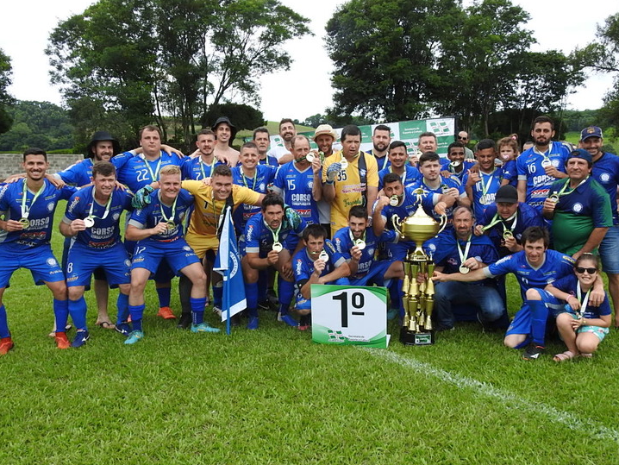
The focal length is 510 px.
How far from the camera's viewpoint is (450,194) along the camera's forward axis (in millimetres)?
5480

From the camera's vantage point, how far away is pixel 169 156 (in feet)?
19.6

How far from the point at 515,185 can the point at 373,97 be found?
1259 inches

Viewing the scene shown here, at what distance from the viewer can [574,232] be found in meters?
4.85

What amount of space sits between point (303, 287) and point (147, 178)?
2122 millimetres

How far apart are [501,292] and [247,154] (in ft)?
10.2

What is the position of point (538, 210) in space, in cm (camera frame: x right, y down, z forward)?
(236, -22, 524)

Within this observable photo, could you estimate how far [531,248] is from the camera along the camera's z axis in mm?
4513

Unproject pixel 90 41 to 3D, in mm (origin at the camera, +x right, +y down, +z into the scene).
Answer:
(-14715, -12789, 34378)

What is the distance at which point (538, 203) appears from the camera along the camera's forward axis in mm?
5341

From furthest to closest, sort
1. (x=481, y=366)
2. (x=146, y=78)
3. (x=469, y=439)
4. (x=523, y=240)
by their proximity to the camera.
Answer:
1. (x=146, y=78)
2. (x=523, y=240)
3. (x=481, y=366)
4. (x=469, y=439)

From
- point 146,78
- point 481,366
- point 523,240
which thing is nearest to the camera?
point 481,366

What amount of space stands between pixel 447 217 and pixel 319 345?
1.88 meters

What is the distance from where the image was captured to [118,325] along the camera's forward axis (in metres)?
5.41

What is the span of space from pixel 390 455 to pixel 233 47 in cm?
3483

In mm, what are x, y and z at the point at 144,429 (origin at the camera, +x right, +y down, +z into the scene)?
(-1074, 1277, 3345)

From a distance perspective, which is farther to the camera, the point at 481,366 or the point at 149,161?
the point at 149,161

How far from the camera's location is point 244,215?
19.0ft

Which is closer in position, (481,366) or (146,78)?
(481,366)

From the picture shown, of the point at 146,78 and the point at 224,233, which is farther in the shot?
the point at 146,78

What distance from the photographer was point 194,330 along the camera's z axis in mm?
5275

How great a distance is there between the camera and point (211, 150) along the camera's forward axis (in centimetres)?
602

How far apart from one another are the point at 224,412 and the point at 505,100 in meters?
39.4
